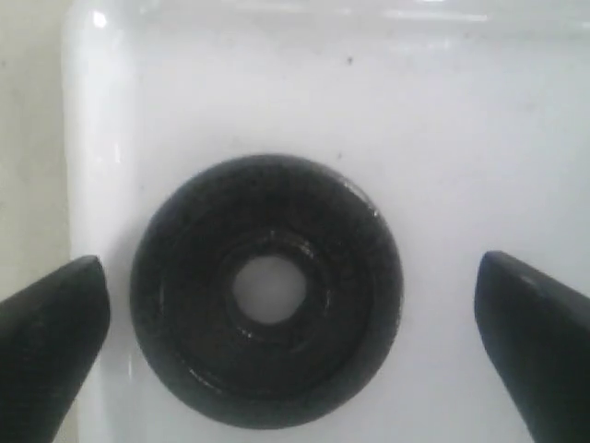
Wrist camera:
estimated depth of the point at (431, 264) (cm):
17
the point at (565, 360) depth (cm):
8
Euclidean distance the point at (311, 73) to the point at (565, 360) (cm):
12
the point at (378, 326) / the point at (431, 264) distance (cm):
4
